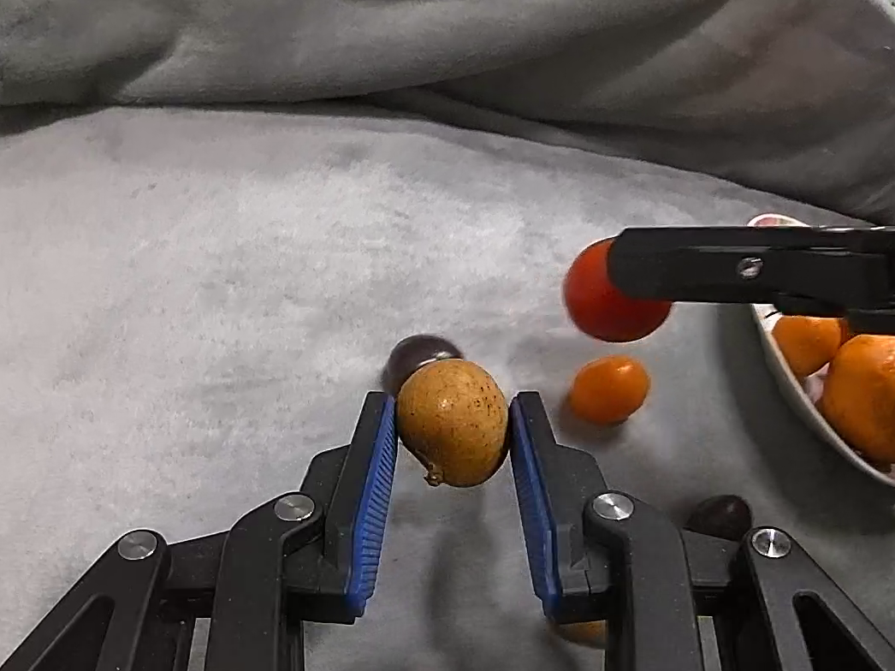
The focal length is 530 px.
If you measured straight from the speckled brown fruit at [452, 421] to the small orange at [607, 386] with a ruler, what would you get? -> approx. 82 mm
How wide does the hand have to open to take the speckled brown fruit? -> approx. 24 mm
